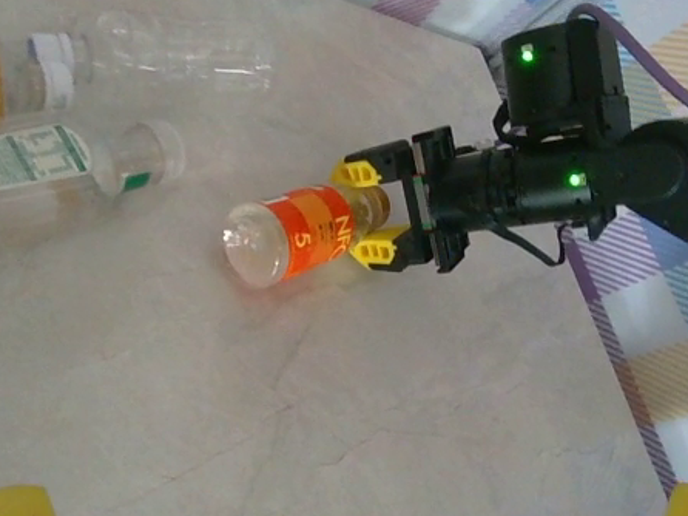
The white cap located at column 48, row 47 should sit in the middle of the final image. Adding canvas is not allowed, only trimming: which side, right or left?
right

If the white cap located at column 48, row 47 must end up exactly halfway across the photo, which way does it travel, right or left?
right

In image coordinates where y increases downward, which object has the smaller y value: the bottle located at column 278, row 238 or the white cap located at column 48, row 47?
the white cap

